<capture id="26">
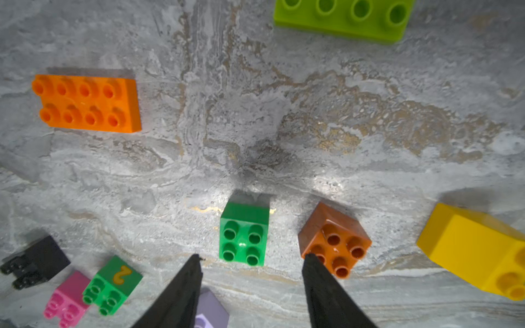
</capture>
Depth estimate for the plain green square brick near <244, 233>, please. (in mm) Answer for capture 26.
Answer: 116 millimeters
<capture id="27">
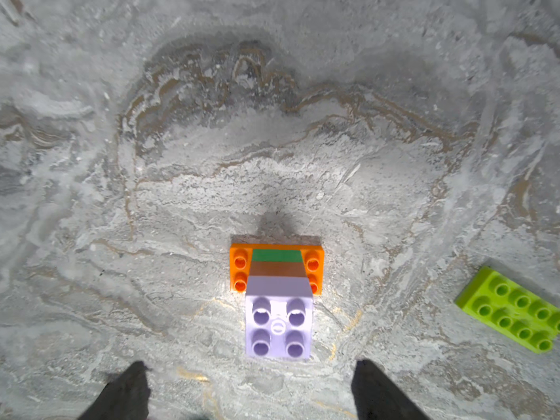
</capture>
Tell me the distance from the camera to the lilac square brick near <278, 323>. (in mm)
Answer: 122 millimeters
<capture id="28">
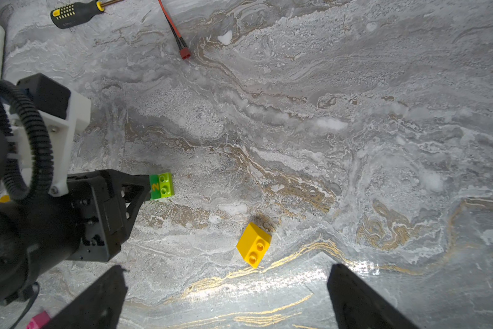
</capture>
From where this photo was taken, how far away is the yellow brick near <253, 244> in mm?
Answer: 239 millimeters
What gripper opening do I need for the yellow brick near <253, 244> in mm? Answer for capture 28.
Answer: 36 millimeters
